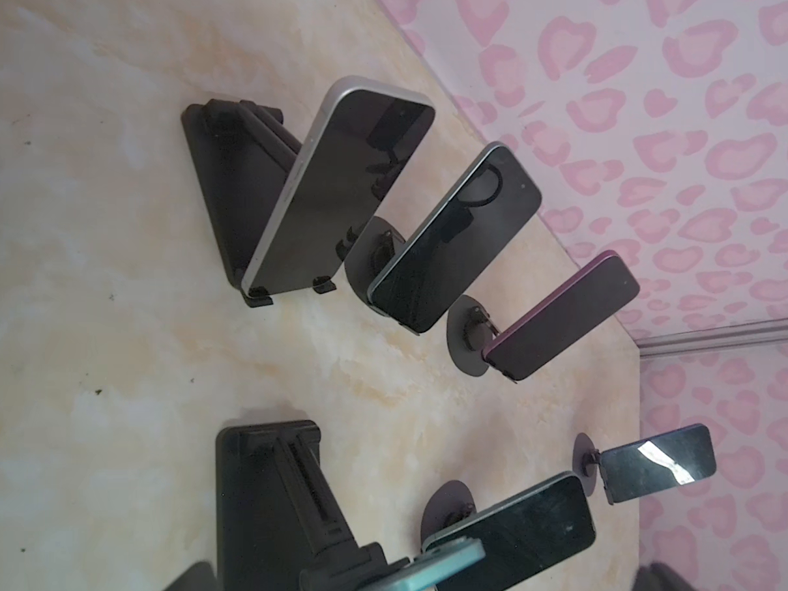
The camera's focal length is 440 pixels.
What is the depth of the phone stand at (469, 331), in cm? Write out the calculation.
Actual size ≈ 7.4 cm
Edges: (459, 370), (478, 302)
Apparent size = √((478 − 459)² + (370 − 302)²) = 71 px
Distance = focal length × actual size / apparent size = 440 × 7.4 / 71 = 45.9 cm
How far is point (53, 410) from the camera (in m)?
0.22
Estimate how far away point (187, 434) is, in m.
0.26
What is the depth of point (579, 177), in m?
0.62
